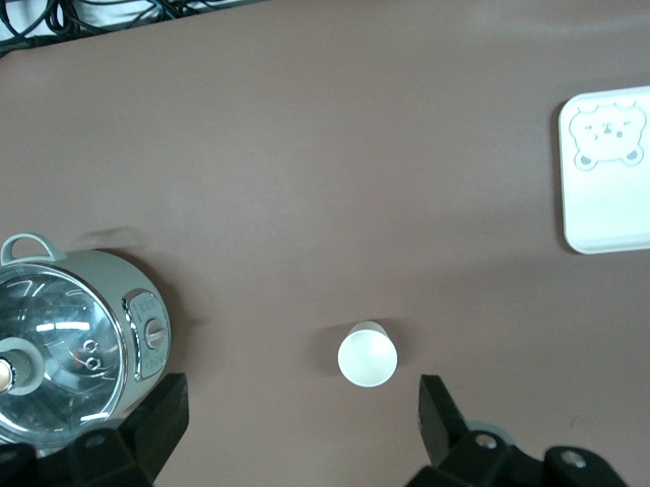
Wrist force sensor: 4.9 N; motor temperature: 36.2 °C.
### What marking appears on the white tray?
The tray bears the outline of a cartoon bear.

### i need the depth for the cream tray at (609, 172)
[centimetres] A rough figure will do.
About 55 centimetres.

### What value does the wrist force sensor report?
4.9 N

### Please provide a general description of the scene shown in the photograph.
A brownish-grey surface holds a pale grey-green electric cooker with a transparent lid, a small white cup and a white tray. Two black gripper fingers reach in from the bottom edge, and dark cables are visible in the upper left corner.

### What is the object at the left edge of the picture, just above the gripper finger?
It is a pale grey-green electric cooker with a transparent lid.

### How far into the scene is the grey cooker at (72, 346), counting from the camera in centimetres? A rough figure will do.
About 57 centimetres.

